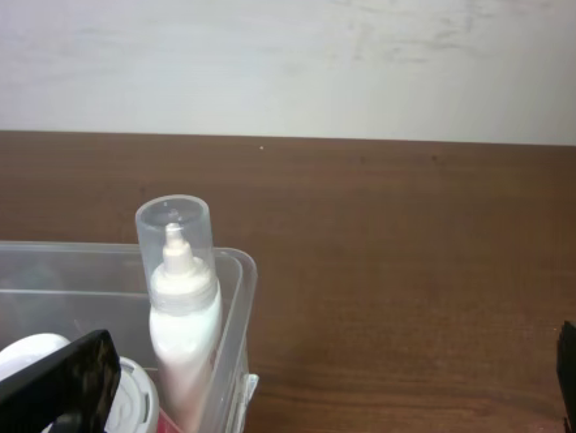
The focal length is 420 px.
With respect to the fingers, the white bottle at column 187, row 316 is located on the left.
Measured at the fingertips, my distance to the container at column 9, row 290 is 245 millimeters.
Ignoring sideways offset, the white bottle at column 187, row 316 is ahead of the fingertips along the tool axis by 74 millimeters.
